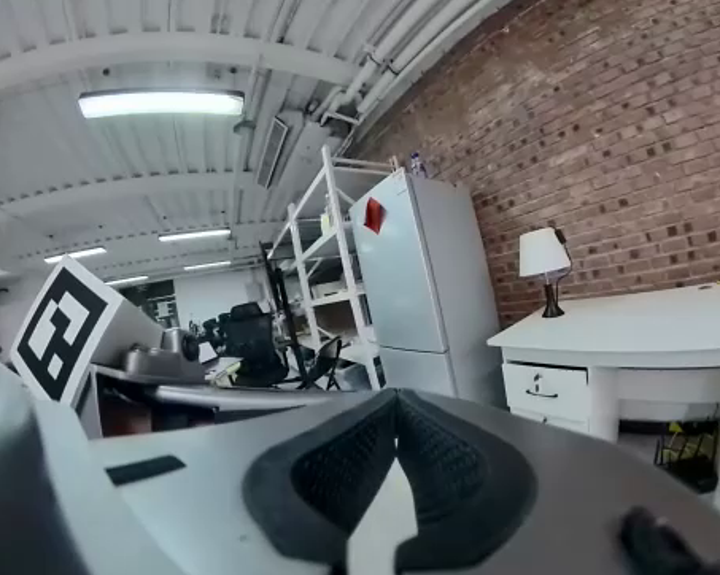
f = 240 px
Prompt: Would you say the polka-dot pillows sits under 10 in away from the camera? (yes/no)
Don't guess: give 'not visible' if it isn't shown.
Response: not visible

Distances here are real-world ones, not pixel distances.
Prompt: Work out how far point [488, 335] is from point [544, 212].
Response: About 29.8 in.

